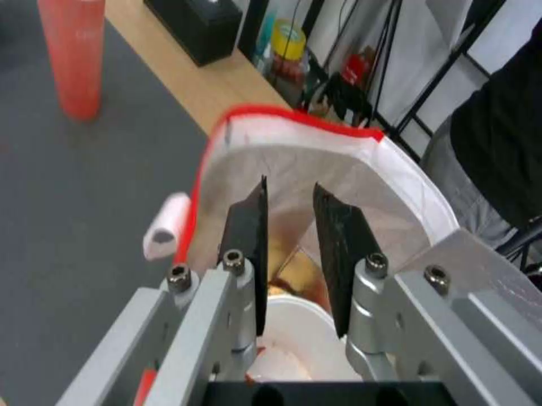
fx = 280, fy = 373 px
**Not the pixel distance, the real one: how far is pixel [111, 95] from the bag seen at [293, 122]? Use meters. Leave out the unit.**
0.430

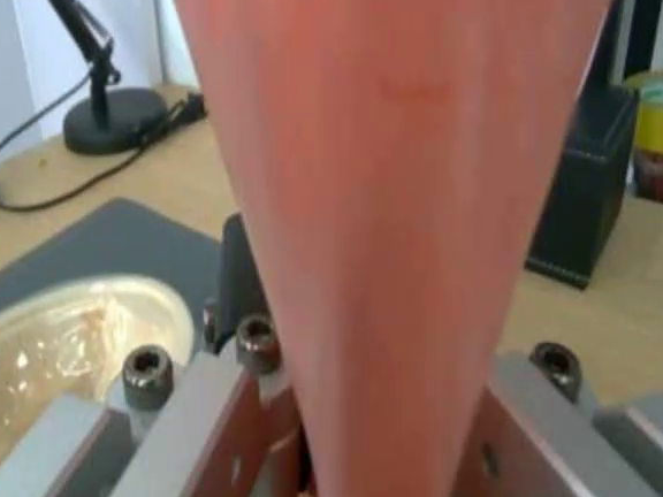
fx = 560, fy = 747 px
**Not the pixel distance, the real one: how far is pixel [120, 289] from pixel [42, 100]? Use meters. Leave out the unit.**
0.898

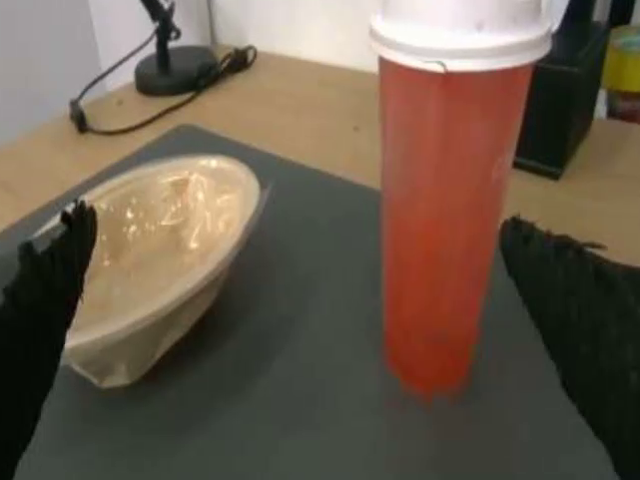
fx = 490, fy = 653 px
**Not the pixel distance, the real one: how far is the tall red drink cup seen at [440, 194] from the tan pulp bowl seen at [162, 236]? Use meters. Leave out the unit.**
0.249

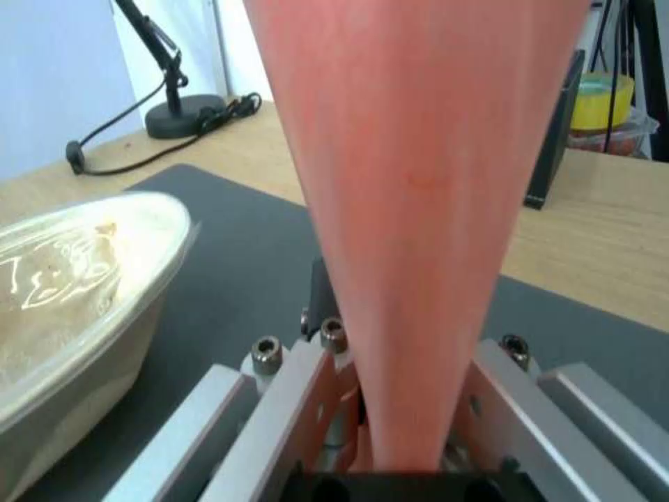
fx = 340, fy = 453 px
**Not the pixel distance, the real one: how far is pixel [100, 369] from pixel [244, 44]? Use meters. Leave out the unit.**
0.675

